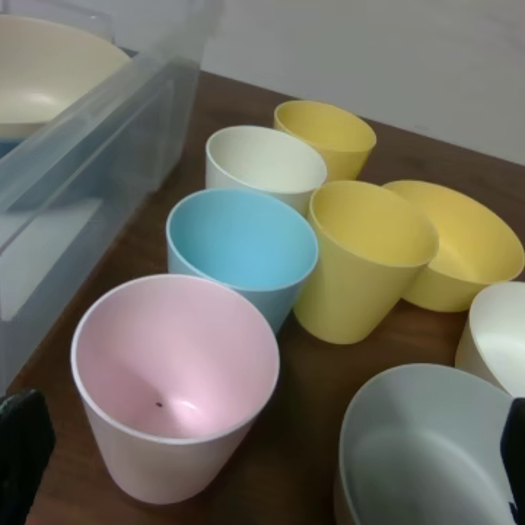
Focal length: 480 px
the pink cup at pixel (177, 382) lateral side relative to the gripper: left
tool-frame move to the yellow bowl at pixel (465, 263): right by 16.3 cm, down by 9.6 cm, forward by 28.9 cm
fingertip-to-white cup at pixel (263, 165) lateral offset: left by 0.6 cm
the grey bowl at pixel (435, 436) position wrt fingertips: right by 9.1 cm, down by 12.7 cm, forward by 12.6 cm
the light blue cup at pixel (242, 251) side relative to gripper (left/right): left
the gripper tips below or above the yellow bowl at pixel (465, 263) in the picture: below
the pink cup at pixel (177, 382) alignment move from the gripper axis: left by 4.8 cm, down by 8.7 cm
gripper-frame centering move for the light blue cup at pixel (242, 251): left by 1.7 cm, down by 3.9 cm
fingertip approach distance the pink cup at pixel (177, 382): 12.2 cm
